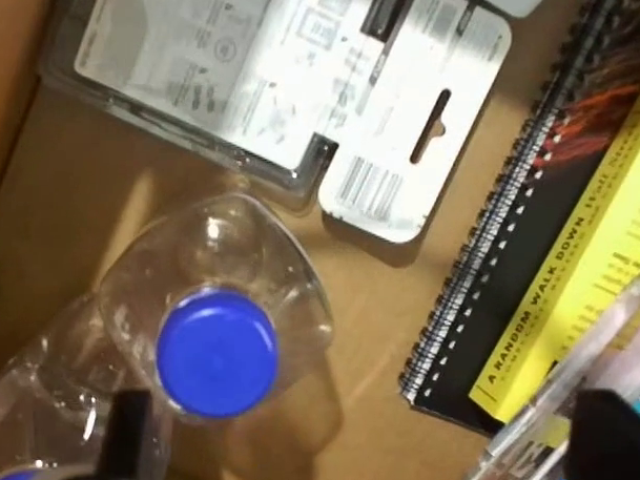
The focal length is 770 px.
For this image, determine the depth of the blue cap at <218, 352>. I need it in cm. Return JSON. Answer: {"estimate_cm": 19.2}
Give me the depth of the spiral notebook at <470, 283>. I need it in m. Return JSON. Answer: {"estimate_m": 0.355}
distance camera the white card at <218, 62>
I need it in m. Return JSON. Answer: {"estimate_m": 0.321}
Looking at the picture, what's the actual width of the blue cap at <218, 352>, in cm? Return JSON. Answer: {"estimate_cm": 3.1}
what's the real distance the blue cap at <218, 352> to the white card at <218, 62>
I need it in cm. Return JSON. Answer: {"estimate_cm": 17.6}
